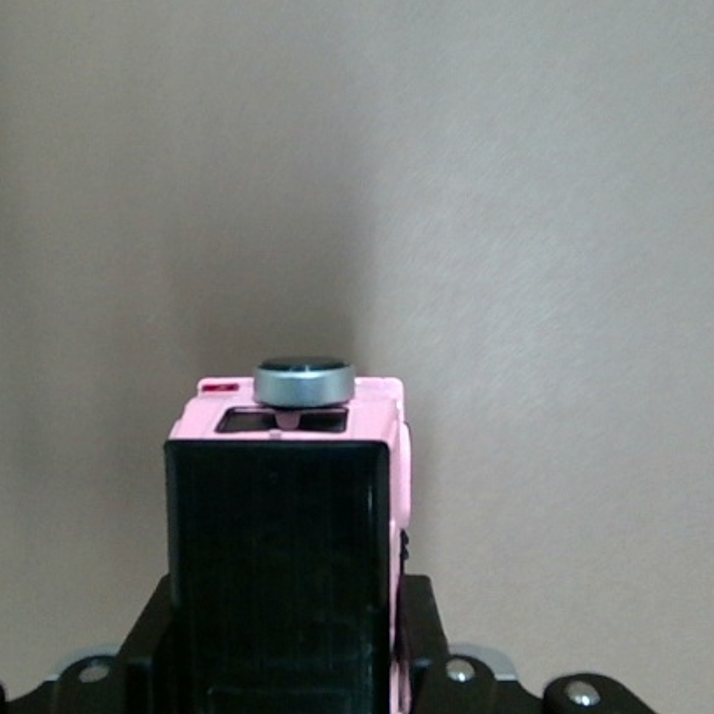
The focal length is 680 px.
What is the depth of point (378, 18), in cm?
19.5
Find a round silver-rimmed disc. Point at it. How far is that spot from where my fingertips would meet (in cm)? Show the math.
Where the fingertips would meet: at (294, 610), depth ≈ 16.4 cm
Round silver-rimmed disc: at (286, 381), depth ≈ 13.0 cm
Ahead = object depth - fingertip depth = 13.0 - 16.4 = -3.4 cm
Right of the fingertips ≈ 0.1 cm
Down from the fingertips ≈ -5.7 cm
Total distance = √(ahead² + right² + down²) = √((-3.4)² + 0.1² + (-5.7)²) = 6.6 cm
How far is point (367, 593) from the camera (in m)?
0.121
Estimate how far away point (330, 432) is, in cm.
12.1
